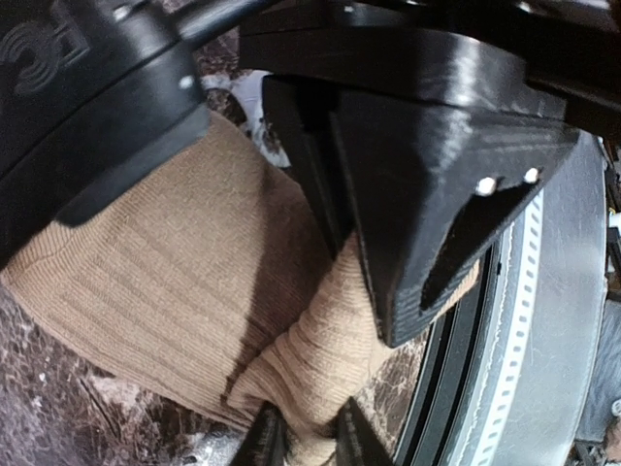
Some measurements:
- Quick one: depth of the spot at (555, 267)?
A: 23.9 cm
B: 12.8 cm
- A
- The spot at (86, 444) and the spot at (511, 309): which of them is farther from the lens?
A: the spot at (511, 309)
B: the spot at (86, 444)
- A
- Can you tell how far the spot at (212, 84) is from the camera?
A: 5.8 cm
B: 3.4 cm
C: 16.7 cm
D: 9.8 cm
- D
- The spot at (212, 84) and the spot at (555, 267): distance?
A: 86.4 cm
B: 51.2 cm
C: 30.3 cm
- C
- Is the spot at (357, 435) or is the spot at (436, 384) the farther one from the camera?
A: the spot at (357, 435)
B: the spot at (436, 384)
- B
